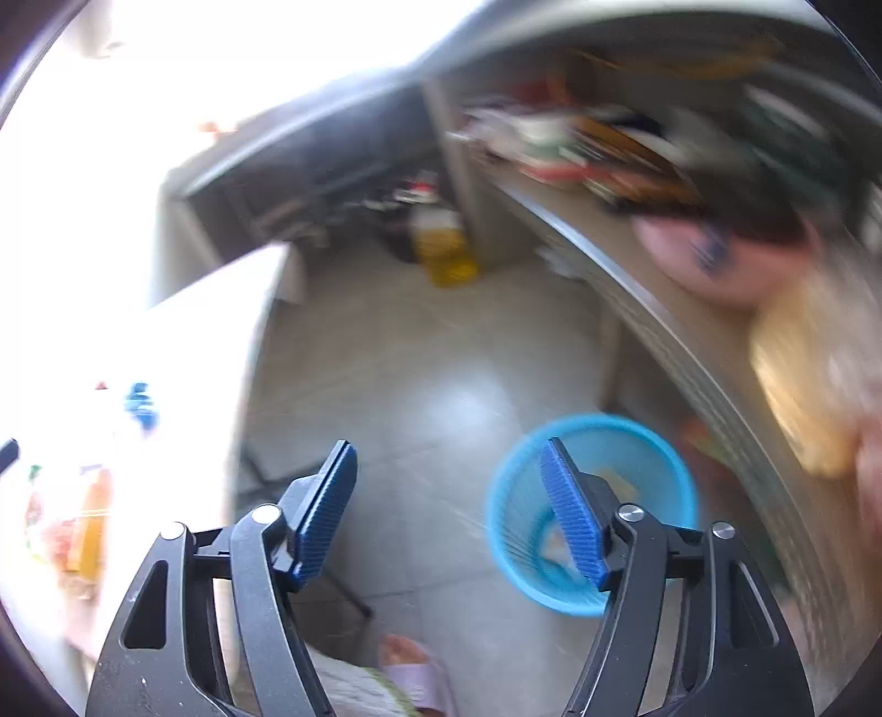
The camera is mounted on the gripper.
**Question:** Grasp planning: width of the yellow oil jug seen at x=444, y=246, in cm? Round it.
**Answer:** 17 centimetres.

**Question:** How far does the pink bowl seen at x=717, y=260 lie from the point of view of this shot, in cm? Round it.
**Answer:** 19 centimetres.

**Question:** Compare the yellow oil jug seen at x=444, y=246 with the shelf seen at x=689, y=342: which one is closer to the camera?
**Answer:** The shelf.

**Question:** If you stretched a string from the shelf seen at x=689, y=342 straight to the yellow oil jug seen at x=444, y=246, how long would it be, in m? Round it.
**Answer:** 0.84 metres.

